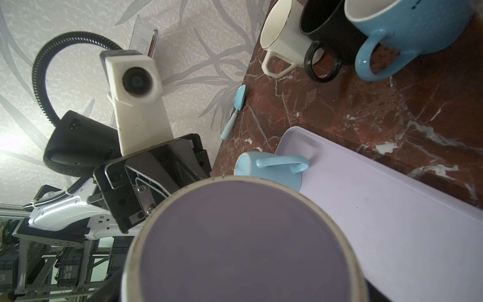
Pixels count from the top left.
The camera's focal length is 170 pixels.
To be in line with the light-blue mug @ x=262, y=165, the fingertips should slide 47 millimeters right.
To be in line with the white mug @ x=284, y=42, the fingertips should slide 90 millimeters right.
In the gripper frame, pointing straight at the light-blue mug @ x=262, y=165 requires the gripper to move down.
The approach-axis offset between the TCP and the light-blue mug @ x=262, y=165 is 178 millimeters.
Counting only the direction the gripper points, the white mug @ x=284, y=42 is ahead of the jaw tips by 283 millimeters.
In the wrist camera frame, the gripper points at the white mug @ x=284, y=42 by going up.
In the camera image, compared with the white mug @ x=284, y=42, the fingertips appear lower.
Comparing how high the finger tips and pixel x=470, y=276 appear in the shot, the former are higher.
